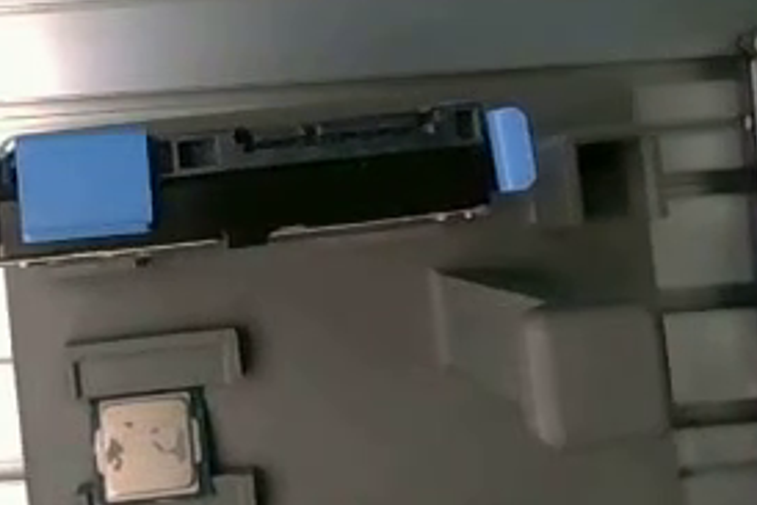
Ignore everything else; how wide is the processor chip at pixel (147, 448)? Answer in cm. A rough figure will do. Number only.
4

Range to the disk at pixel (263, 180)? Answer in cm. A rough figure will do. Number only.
22

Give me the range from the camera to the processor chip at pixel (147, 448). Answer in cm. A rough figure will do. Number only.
35

